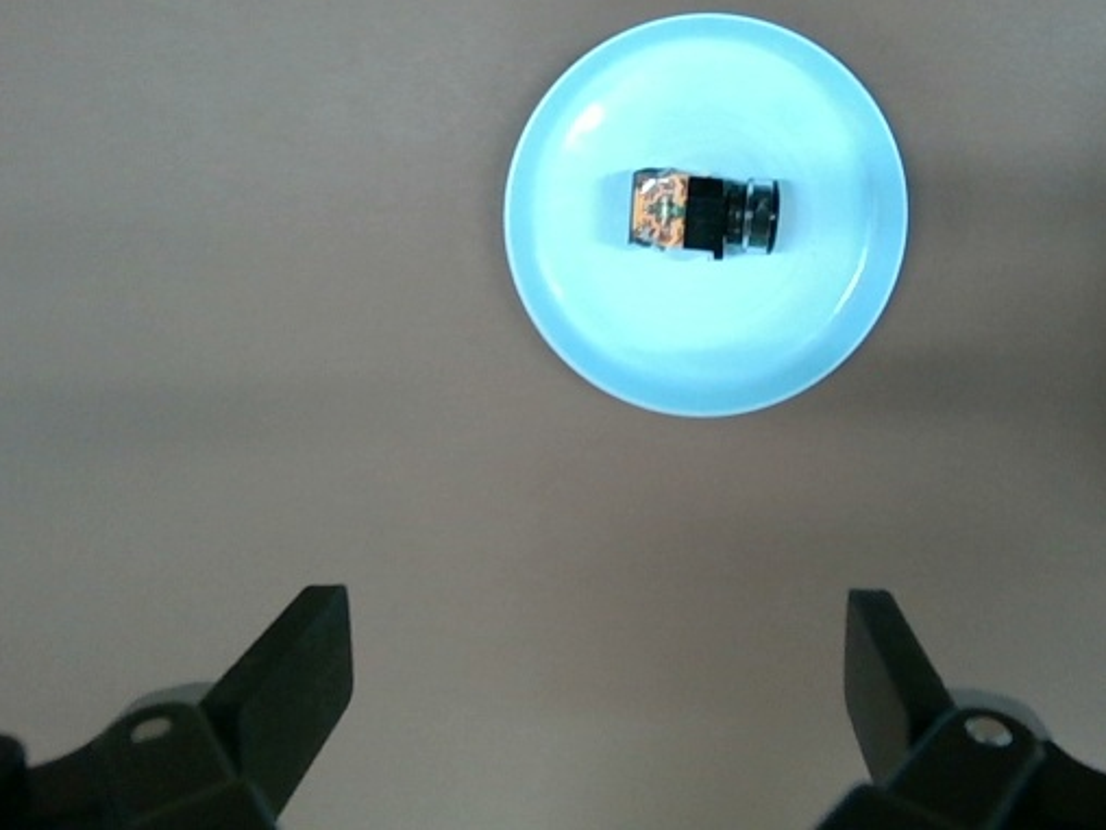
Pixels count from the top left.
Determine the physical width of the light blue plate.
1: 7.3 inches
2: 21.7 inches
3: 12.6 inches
1
